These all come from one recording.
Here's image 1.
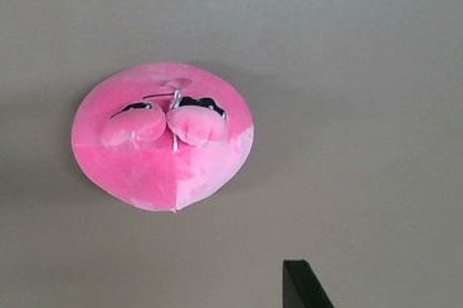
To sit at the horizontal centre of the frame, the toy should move right.
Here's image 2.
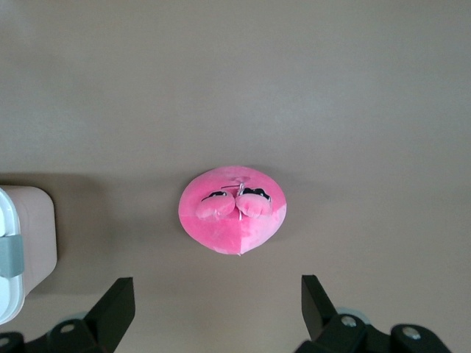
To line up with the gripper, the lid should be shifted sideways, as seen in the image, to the right.
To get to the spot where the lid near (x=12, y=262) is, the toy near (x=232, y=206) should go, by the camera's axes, 13.5 inches to the left, 3.6 inches down and 1.2 inches forward.
